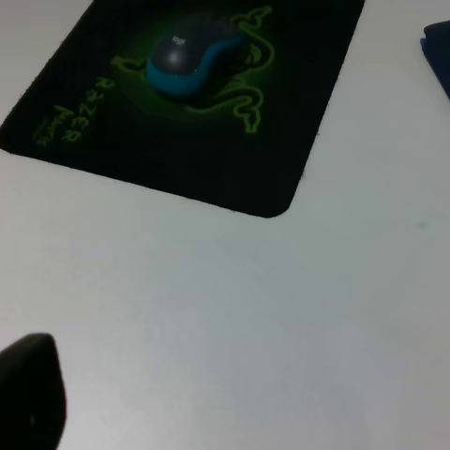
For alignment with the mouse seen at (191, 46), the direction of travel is left.
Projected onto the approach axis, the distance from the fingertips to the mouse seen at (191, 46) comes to 37.1 centimeters.
